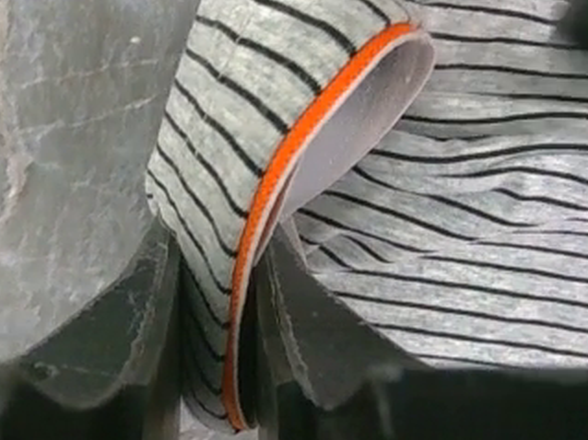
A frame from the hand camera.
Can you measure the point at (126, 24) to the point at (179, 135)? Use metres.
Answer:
0.030 meters
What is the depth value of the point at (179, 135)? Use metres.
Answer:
0.123 meters
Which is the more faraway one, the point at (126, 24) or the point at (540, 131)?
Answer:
the point at (540, 131)
